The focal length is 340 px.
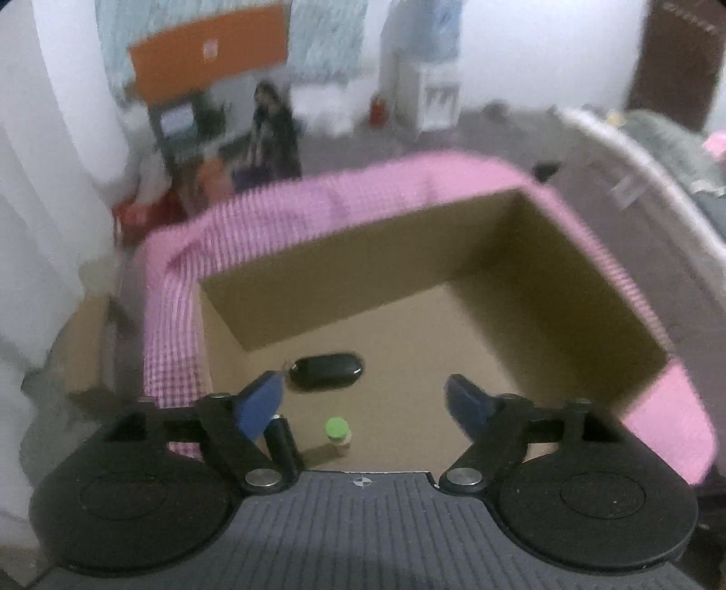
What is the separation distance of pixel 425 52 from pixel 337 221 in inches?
55.00

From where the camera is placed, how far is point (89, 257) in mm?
1039

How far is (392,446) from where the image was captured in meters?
0.265

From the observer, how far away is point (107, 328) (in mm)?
693

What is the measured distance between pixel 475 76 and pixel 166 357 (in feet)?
6.526

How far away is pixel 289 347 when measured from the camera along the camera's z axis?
12.75 inches

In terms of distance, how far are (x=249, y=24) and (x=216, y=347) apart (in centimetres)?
91.2

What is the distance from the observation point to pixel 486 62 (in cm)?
149.5

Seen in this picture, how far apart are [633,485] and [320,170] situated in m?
1.403

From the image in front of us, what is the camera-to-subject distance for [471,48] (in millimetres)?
1408

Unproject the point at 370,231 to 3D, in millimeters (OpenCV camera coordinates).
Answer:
(2, -58, 280)

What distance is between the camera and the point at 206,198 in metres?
1.014

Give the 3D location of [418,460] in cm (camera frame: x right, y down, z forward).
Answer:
(4.0, 12.8, 25.7)

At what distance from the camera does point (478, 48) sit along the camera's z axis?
1.414 m

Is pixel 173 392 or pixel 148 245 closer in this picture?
pixel 173 392

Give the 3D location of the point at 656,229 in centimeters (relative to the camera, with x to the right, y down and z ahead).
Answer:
(55.9, -14.1, 48.1)

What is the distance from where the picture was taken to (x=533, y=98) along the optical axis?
1747 mm

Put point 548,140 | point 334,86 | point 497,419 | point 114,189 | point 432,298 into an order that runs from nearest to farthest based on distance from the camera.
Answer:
point 497,419, point 432,298, point 114,189, point 334,86, point 548,140

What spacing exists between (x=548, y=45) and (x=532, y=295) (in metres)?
2.132

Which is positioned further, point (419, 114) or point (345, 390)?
point (419, 114)

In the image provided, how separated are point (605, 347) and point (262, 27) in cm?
102.5

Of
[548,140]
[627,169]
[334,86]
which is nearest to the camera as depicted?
[627,169]

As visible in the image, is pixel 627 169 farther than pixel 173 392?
Yes
